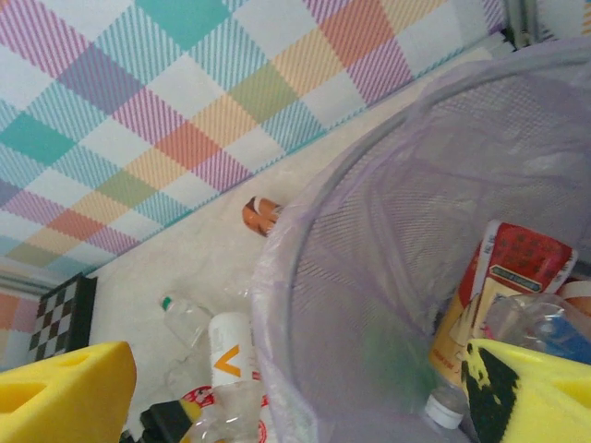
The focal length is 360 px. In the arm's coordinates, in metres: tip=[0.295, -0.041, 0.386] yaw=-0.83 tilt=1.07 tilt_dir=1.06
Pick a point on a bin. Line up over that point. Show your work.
Bin: at (416, 232)
Spot straight below the gripper: (480, 413)
Gap right in the picture ≈ 0.002 m
Gap up in the picture ≈ 0.128 m
Picture right, in the arm's axes = (cos(yaw), sin(yaw)) = (cos(-0.83), sin(-0.83)) = (0.675, -0.738)
Picture up, in the arm's axes = (-sin(yaw), cos(yaw)) = (0.738, 0.675)
Move = gap right × picture right + gap up × picture up = 0.002 × (0.675, -0.738) + 0.128 × (0.738, 0.675) = (0.096, 0.085) m
Target = tip + move = (0.295, -0.041) + (0.096, 0.085) = (0.391, 0.044) m
Length of the move = √(0.096² + 0.085²) = 0.128 m
Lined up before moving (within 0.02 m)? 0.128 ≥ 0.02, so no
